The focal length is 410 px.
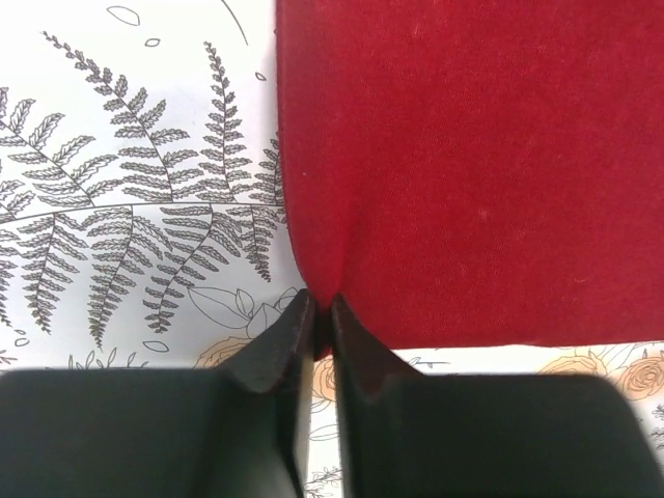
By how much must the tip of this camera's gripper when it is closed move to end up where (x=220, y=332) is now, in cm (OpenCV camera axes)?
(-3.8, 1.2, 0.4)

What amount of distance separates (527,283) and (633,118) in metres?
0.065

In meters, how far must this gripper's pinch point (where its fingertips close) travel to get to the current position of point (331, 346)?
0.016

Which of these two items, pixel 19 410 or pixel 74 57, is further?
pixel 74 57

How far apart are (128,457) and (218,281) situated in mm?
117

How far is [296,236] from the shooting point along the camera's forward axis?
0.453 feet

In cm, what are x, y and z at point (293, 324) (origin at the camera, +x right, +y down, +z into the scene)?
(-0.8, 1.9, 11.0)

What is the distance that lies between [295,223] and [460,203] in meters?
0.057

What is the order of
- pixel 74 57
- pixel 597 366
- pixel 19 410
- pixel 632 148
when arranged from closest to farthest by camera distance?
1. pixel 19 410
2. pixel 74 57
3. pixel 632 148
4. pixel 597 366

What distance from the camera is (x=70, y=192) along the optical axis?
12.7cm

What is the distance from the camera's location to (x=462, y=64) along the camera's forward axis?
4.74 inches

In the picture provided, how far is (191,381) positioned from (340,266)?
11.0 cm

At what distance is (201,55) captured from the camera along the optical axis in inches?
4.59

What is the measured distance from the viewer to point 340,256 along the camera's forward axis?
0.142 m

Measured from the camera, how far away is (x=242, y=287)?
0.147 meters

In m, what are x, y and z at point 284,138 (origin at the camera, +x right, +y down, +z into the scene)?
(-0.012, -0.035, 0.126)

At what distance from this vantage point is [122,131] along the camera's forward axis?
122mm

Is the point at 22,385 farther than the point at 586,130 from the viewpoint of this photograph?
No

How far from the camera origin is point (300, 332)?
4.13 inches

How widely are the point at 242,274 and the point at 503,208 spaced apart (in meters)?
0.095

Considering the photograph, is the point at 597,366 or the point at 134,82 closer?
the point at 134,82

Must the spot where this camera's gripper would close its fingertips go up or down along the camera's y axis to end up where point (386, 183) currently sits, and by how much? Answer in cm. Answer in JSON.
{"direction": "up", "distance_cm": 4.1}

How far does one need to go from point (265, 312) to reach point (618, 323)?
0.146 metres

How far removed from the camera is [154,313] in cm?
14.6

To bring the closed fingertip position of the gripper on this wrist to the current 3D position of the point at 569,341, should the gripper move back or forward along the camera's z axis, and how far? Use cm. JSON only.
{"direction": "forward", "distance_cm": 2.1}

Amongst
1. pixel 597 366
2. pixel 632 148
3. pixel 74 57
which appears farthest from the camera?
pixel 597 366

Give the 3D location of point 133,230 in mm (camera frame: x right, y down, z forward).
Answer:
(-63, -7, 134)
